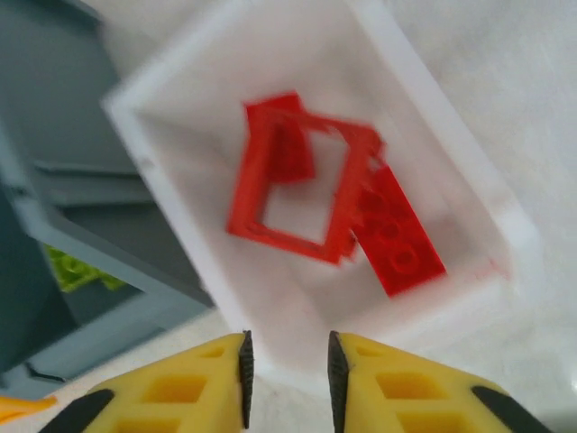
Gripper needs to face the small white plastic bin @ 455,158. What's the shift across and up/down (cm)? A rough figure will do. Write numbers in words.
six centimetres to the right; four centimetres up
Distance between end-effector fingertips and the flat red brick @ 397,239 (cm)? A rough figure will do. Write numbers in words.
eleven centimetres
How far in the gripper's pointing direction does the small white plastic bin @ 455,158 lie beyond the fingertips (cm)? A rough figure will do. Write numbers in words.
five centimetres
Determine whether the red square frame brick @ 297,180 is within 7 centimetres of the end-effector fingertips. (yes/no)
no
